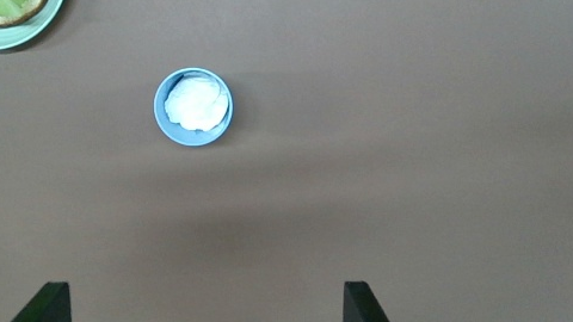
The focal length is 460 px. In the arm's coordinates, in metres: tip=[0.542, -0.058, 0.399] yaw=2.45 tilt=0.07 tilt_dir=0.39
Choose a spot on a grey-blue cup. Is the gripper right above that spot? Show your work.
Grey-blue cup: at (195, 107)
Going straight down, the gripper lands at: (240, 118)
Gap right in the picture ≈ -0.053 m
Gap up in the picture ≈ 0.014 m
Picture right, in the arm's axes = (cos(yaw), sin(yaw)) = (cos(2.45), sin(2.45)) = (-0.770, 0.638)
Picture up, in the arm's axes = (-sin(yaw), cos(yaw)) = (-0.638, -0.770)
Move = gap right * picture right + gap up * picture up = -0.053 * (-0.770, 0.638) + 0.014 * (-0.638, -0.770) = (0.032, -0.045) m
New position = tip + move = (0.542, -0.058) + (0.032, -0.045) = (0.574, -0.103) m
Distance to move = sqrt(0.032^2 + (-0.045)^2) = 0.055 m
Lined up (within 0.02 m)? 0.055 >= 0.02, so no
